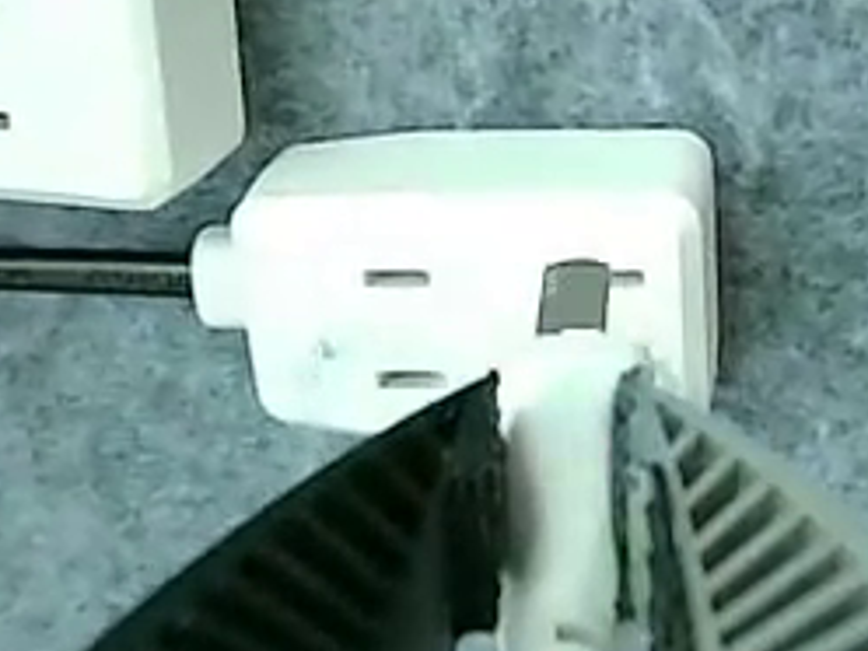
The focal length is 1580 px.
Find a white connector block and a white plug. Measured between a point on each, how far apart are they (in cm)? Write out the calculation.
White connector block: at (383, 260), depth ≈ 16.2 cm
White plug: at (19, 40), depth ≈ 15.3 cm
Difference across the image ≈ 4.0 cm
Depth difference = 16.2 − 15.3 = 0.9 cm
Distance = √(difference across the image² + depth difference²) = √(4.0² + 0.9²) = 4.1 cm
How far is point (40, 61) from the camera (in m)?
0.15
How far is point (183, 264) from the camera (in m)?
0.18
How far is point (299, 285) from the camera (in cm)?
16.5
